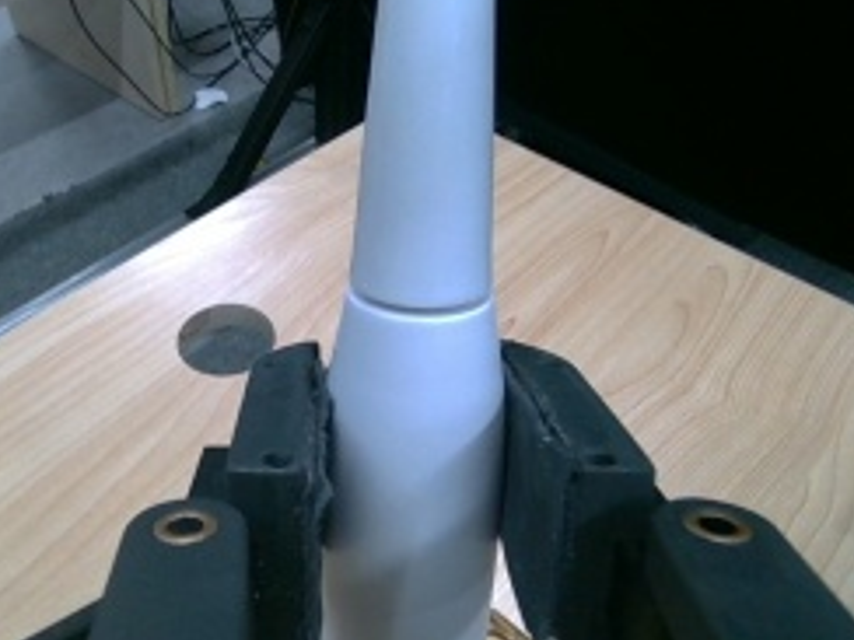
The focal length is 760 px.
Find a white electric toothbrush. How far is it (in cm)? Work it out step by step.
Position in the image: (414, 368)
Opposite edges: (334, 361), (498, 365)
Size in pixels = √((498 - 334)² + (365 - 361)²) = 164 px
Actual size ≈ 2.0 cm
Distance = focal length × actual size / size in pixels = 760 × 2.0 / 164 = 9.3 cm
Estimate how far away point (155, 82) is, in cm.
153.8
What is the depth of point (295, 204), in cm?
45.8
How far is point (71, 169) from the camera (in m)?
1.47
